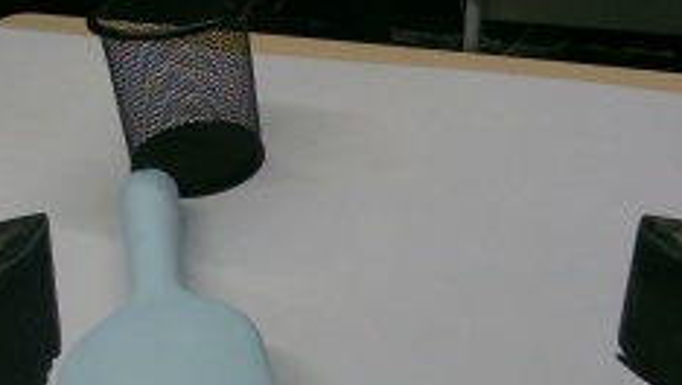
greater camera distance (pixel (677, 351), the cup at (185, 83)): The cup at (185, 83).
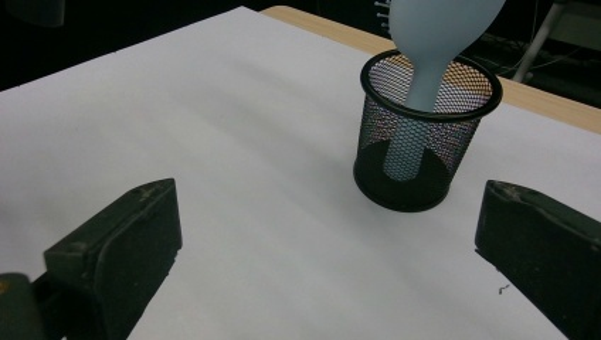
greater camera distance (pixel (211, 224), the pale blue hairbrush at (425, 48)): Pixel (211, 224).
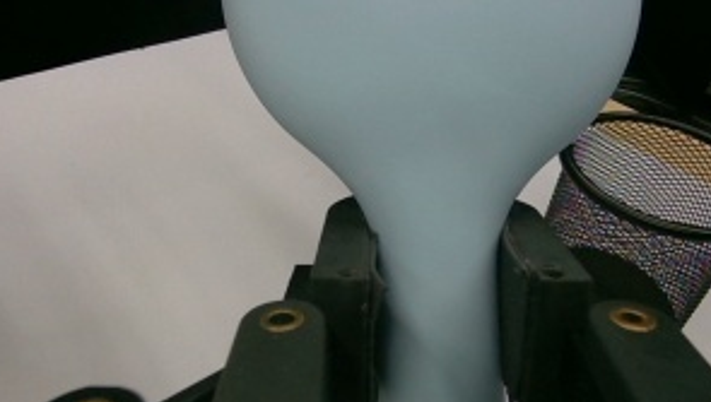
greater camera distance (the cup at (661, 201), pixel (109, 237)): Pixel (109, 237).
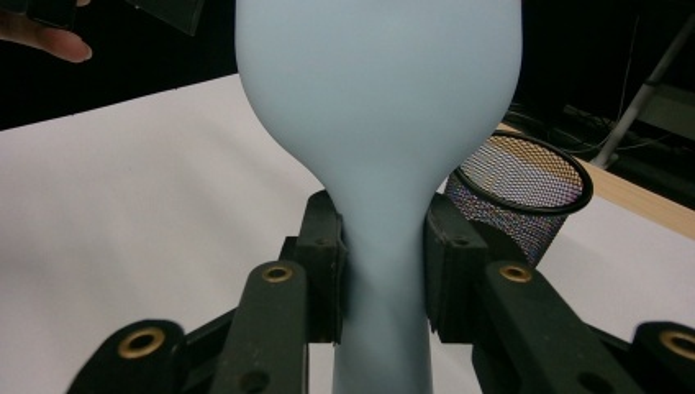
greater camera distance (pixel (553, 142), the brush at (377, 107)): Pixel (553, 142).
